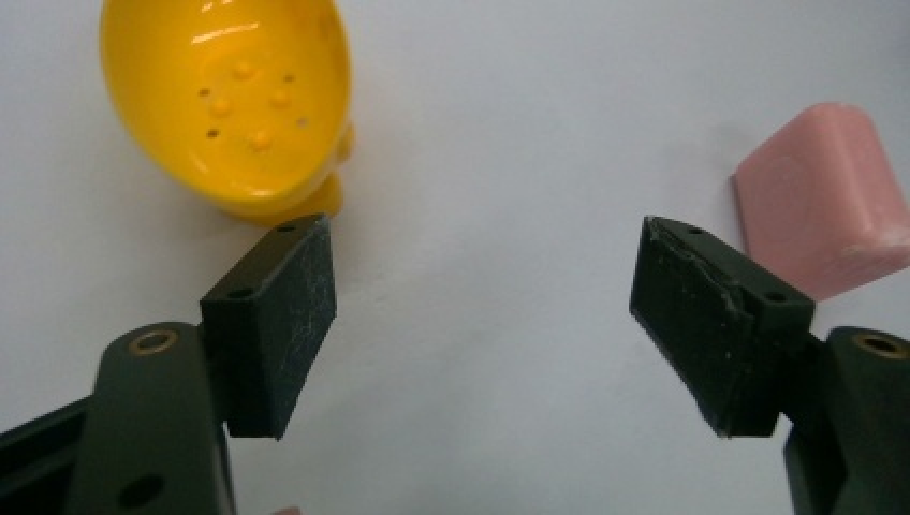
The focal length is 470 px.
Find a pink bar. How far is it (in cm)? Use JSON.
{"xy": [825, 198], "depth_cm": 18.1}
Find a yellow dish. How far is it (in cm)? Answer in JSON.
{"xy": [230, 101], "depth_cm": 17.6}
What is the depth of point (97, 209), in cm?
17.1
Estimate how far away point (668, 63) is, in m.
0.28
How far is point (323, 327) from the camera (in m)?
0.10
